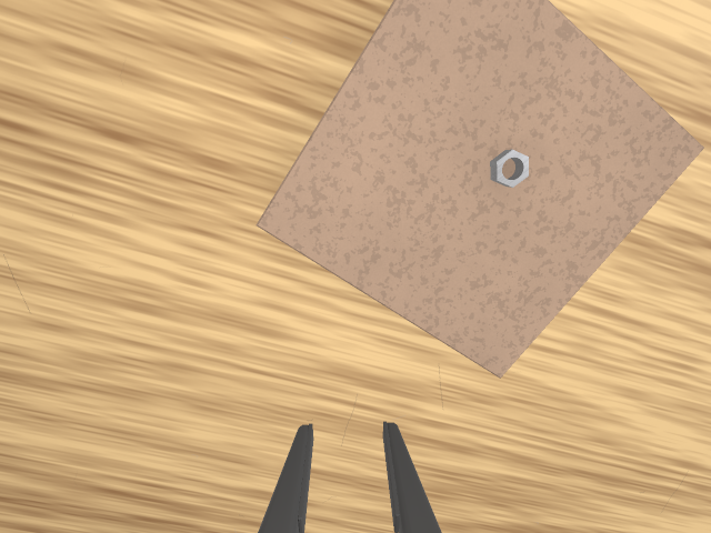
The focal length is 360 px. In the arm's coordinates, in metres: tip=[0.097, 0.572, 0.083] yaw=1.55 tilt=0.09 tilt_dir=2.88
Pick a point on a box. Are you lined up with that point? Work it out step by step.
Box: pixel (432, 187)
Spot straight below the gripper: (342, 292)
Gap right in the picture ≈ 0.038 m
Gap up in the picture ≈ 0.069 m
Picture right, in the arm's axes = (cos(yaw), sin(yaw)) = (cos(1.55), sin(1.55)) = (0.021, 1.000)
Picture up, in the arm's axes = (-sin(yaw), cos(yaw)) = (-1.000, 0.021)
Move = gap right × picture right + gap up × picture up = 0.038 × (0.021, 1.000) + 0.069 × (-1.000, 0.021) = (-0.068, 0.039) m
Goal = tip + move = (0.097, 0.572) + (-0.068, 0.039) = (0.029, 0.611) m
Distance to move = √((-0.068)² + 0.039²) = 0.078 m
Lined up (within 0.02 m)? 0.078 ≥ 0.02, so no
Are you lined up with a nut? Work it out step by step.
Nut: pixel (518, 172)
Spot straight below the gripper: (342, 292)
Gap right in the picture ≈ 0.072 m
Gap up in the picture ≈ 0.075 m
Picture right, in the arm's axes = (cos(yaw), sin(yaw)) = (cos(1.55), sin(1.55)) = (0.021, 1.000)
Picture up, in the arm's axes = (-sin(yaw), cos(yaw)) = (-1.000, 0.021)
Move = gap right × picture right + gap up × picture up = 0.072 × (0.021, 1.000) + 0.075 × (-1.000, 0.021) = (-0.073, 0.074) m
Goal = tip + move = (0.097, 0.572) + (-0.073, 0.074) = (0.024, 0.646) m
Distance to move = √((-0.073)² + 0.074²) = 0.104 m
Lined up (within 0.02 m)? 0.104 ≥ 0.02, so no
